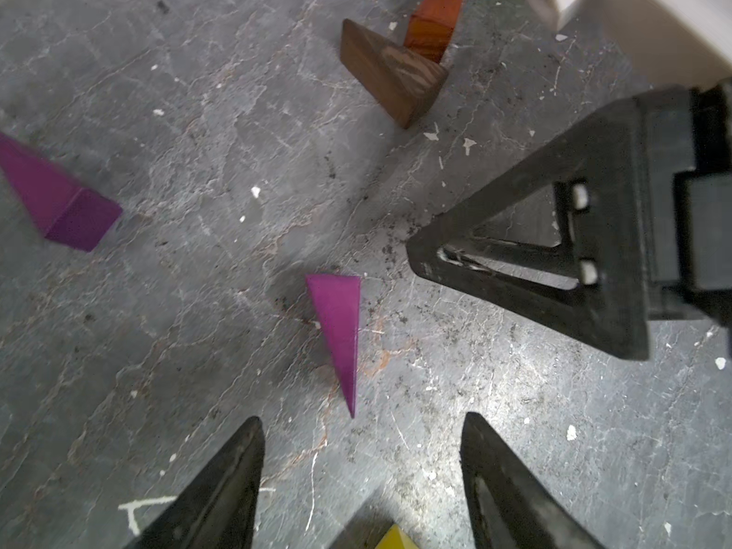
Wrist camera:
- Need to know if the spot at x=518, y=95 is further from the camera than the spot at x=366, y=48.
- yep
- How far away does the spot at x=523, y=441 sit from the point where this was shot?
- around 17.5cm
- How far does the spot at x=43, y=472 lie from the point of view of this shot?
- around 14.3cm
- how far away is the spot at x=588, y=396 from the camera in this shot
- around 18.3cm
